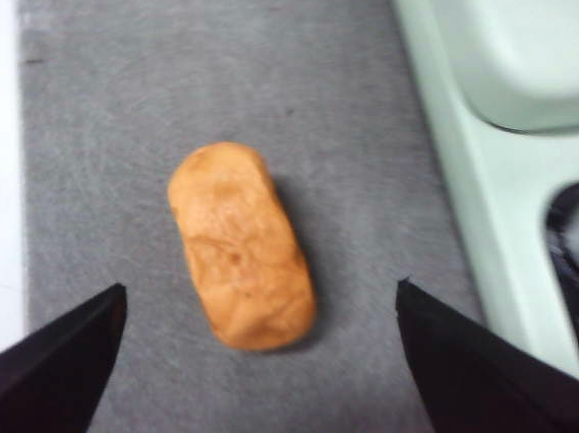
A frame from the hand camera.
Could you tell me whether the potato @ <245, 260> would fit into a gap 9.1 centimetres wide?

yep

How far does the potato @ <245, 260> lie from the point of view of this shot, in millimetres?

Roughly 185 millimetres.

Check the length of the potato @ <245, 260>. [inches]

About 3.7 inches.

